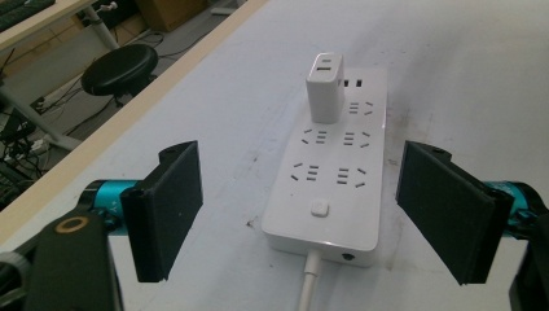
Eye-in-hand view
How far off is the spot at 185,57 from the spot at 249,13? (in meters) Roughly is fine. 0.16
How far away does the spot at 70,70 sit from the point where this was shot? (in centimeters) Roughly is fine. 153
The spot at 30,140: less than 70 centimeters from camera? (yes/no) no
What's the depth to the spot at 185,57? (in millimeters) 529
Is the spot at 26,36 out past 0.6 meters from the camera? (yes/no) yes
